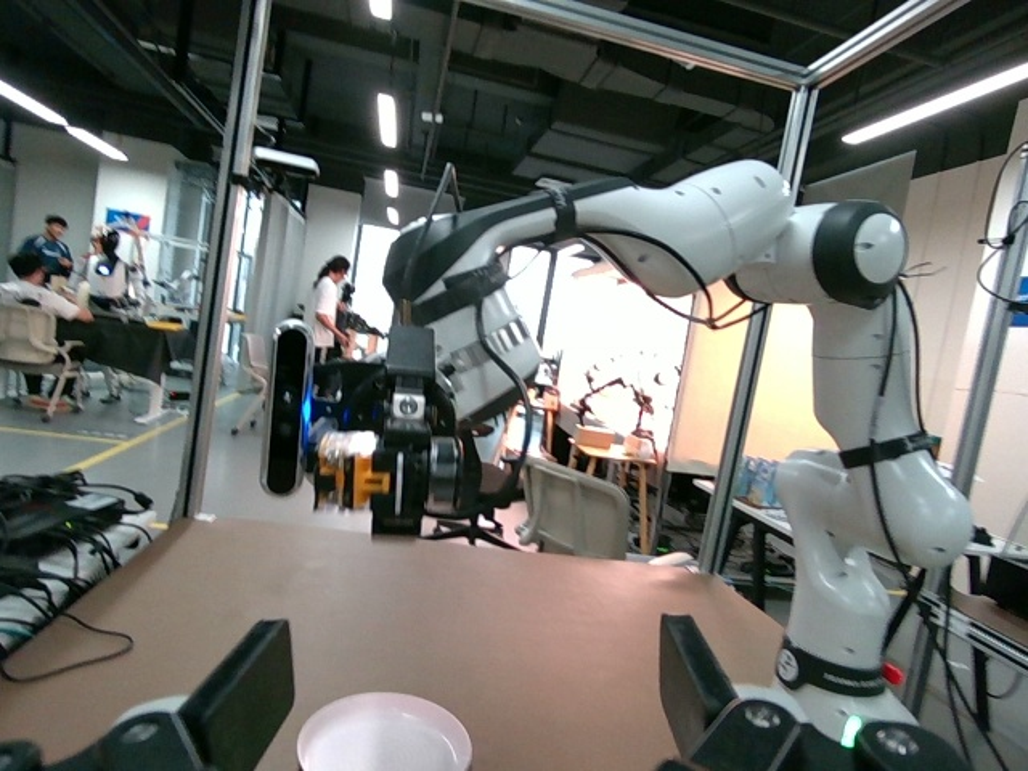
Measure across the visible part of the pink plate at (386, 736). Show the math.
Real span ≈ 19.0 cm
Edges: (301, 731), (466, 731)
Span in pixels = 466 - 301 = 165 px
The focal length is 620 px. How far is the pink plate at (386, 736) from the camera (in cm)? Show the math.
Depth = focal length × real span / span in pixels = 620 × 19.0 / 165 = 71.4 cm
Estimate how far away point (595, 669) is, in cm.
97.7
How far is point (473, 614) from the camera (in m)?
1.097
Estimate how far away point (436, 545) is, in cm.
143.7
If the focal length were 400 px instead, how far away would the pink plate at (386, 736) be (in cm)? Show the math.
Depth = focal length × real span / span in pixels = 400 × 19.0 / 165 = 46.1 cm
